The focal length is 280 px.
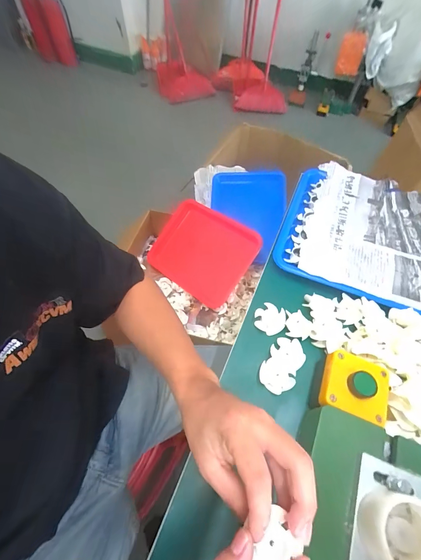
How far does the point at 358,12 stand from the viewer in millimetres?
1680

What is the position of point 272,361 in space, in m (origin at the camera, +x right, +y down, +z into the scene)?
(0.081, 0.106, 0.367)

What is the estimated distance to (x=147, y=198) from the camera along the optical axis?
3.779ft

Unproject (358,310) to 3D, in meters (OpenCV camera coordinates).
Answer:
(0.217, 0.045, 0.412)

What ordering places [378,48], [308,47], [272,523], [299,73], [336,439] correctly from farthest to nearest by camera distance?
[299,73]
[308,47]
[378,48]
[336,439]
[272,523]

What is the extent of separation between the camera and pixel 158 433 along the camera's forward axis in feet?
1.72

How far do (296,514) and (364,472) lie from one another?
108 millimetres

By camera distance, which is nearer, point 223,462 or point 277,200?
point 223,462

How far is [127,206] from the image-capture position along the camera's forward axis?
1208 mm

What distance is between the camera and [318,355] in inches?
15.27

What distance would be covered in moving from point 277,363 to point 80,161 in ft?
3.46

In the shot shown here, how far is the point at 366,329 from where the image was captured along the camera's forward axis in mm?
397

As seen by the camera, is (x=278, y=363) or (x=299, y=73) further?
(x=299, y=73)

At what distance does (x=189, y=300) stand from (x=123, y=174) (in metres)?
0.56

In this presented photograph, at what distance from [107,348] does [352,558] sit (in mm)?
425

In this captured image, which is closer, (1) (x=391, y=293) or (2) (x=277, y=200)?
(1) (x=391, y=293)

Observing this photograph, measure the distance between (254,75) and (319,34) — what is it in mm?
691

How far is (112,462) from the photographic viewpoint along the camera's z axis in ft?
1.45

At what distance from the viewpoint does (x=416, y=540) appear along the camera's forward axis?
22.7 centimetres

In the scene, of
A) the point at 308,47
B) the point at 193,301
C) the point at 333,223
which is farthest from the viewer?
the point at 308,47

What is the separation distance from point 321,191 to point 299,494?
0.48m

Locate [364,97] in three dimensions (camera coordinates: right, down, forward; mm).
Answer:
(1053, -1247, 1916)

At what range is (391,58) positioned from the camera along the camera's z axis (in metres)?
1.72
